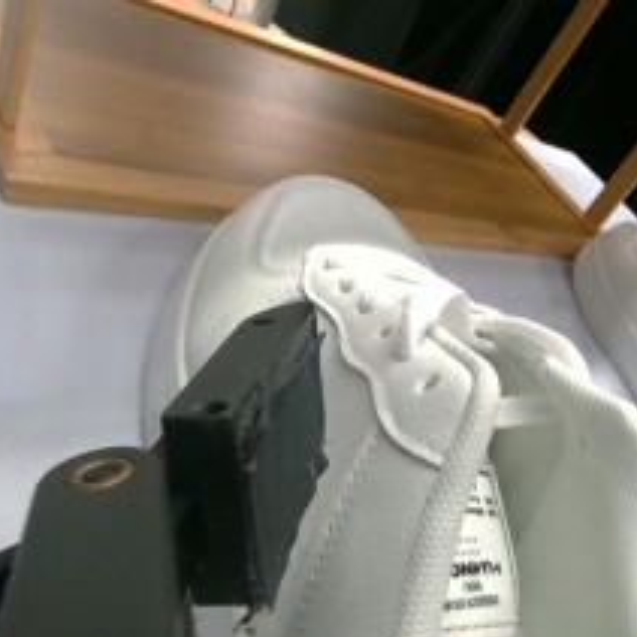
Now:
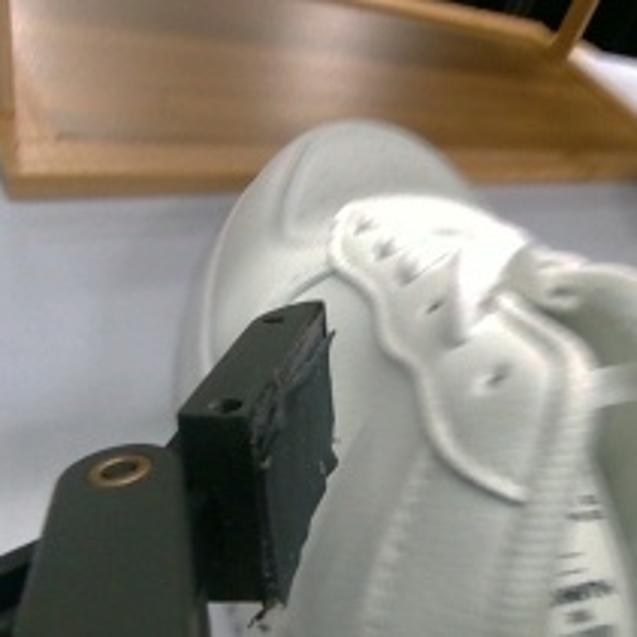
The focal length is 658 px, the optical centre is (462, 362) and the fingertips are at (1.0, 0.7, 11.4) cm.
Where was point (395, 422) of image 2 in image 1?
[351, 415]
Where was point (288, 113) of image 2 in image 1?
[261, 158]
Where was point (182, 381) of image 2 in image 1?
[152, 391]
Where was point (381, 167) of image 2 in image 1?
[345, 217]
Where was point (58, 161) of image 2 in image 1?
[52, 173]
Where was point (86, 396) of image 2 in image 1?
[62, 390]
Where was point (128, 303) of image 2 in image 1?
[105, 307]
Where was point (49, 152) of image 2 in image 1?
[44, 164]
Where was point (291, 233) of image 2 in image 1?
[266, 264]
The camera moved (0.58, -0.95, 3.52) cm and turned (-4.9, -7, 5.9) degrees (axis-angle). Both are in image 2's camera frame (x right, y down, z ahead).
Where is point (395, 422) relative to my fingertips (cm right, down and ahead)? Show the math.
Same point in image 1: (351, 415)
Lens distortion: small
With the camera's turn undone = (351, 415) rotated by (4.9, 7, -5.9) degrees = (436, 365)
Parallax in y = 365 - 422 = -57 px
Pixels from centre = 365 - 362 = 3 px
Depth = (focal length * move down - pixels from centre * move ahead) / parallax = (658 * (-0.95) - 3 * 3.52) / (-57) = (-625.1 - 10.56) / (-57) = -635.66 / (-57) = 11.2 cm
Right of the camera = (x - centre x) * depth / focal length = (395 - 462) * 11.2 / 658 = -1.1 cm
Down from the camera = (y - centre y) * depth / focal length = (422 - 362) * 11.2 / 658 = 1.0 cm
From the fingertips = (right, down, depth) - fingertips = (-1.1, 1.0, 11.2) - (1.0, 0.7, 11.4) = (-2.1, 0.3, -0.2) cm
Would the fingertips close on that exact spot? maybe
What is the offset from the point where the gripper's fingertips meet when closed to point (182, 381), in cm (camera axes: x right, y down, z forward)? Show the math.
Same point in image 1: (152, 391)
Lens distortion: small
With the camera's turn undone = (152, 391) rotated by (4.9, 7, -5.9) degrees = (247, 361)
Parallax in x = 247 - 182 = 65 px
Pixels from centre = 247 - 462 = -215 px
Depth = (focal length * move right - pixels from centre * move ahead) / parallax = (658 * 0.58 - (-215) * 3.52) / 65 = (381.64 - (-756.8)) / 65 = 1138.44 / 65 = 17.5 cm
Right of the camera = (x - centre x) * depth / focal length = (182 - 462) * 17.5 / 658 = -7.4 cm
Down from the camera = (y - centre y) * depth / focal length = (381 - 362) * 17.5 / 658 = 0.5 cm
From the fingertips = (right, down, depth) - fingertips = (-7.4, 0.5, 17.5) - (1.0, 0.7, 11.4) = (-8.4, -0.2, 6.1) cm
Would the fingertips close on that exact spot? no
